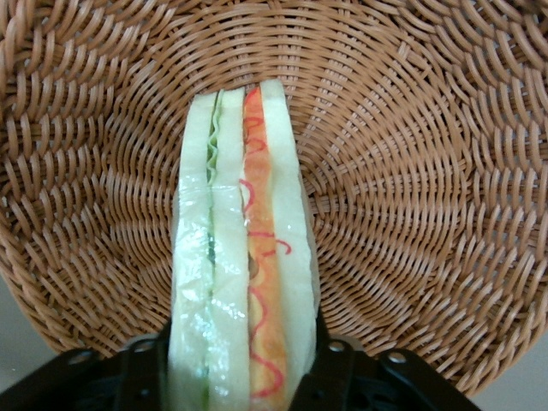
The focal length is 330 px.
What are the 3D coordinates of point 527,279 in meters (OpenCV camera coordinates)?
(0.130, 0.036, 0.171)

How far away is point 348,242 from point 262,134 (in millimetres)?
96

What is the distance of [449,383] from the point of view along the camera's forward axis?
0.311 ft

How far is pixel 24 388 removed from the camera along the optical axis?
0.094 meters

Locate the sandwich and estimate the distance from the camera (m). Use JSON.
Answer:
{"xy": [244, 258], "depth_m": 0.112}

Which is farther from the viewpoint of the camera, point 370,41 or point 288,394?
point 370,41

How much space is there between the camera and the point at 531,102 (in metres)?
0.150

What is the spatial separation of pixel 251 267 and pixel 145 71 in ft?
0.439

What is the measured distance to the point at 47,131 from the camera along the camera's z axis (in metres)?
0.166

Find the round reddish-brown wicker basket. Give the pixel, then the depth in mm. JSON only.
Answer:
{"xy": [428, 171], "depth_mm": 190}

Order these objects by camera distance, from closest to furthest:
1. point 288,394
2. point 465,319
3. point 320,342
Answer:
point 288,394 < point 320,342 < point 465,319

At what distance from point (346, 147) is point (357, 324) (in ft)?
0.385

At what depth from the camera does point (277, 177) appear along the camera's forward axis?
0.130 m

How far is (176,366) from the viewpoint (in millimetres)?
102

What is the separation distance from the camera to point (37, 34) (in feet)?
0.463

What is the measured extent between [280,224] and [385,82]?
10.9 centimetres

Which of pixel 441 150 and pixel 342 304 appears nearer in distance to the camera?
pixel 441 150

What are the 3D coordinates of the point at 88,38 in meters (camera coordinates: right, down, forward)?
(-0.089, -0.081, 0.156)

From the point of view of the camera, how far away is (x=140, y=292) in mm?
220
